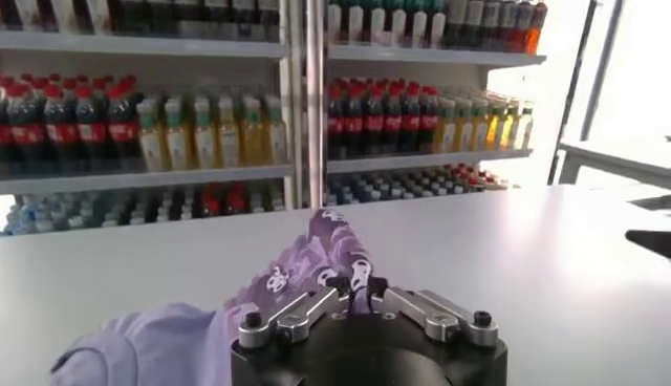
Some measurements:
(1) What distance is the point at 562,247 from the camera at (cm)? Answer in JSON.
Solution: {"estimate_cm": 52.7}
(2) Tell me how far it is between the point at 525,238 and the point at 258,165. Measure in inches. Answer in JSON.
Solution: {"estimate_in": 31.5}
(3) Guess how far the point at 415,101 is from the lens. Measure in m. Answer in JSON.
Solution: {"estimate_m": 1.190}
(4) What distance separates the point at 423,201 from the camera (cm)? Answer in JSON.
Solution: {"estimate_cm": 66.7}
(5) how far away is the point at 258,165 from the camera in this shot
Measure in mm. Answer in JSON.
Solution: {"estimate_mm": 1098}
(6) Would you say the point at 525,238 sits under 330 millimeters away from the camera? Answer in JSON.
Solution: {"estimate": false}
